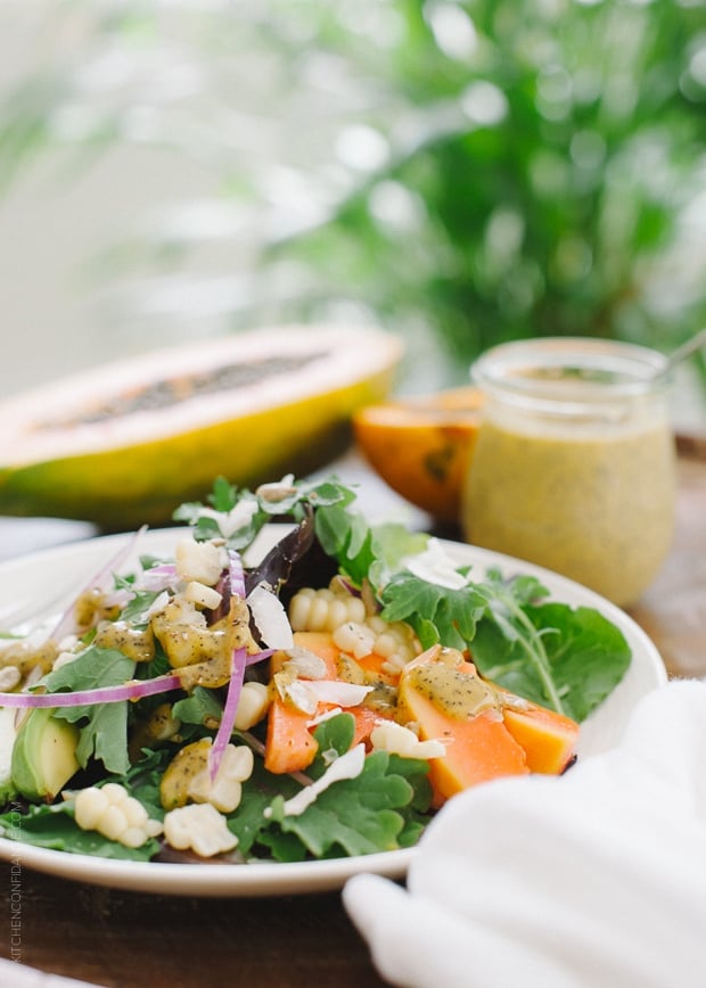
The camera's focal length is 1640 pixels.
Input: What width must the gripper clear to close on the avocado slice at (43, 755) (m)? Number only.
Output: 0.017
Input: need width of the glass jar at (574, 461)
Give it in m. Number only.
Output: 0.076
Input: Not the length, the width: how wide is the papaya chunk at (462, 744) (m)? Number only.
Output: 0.028
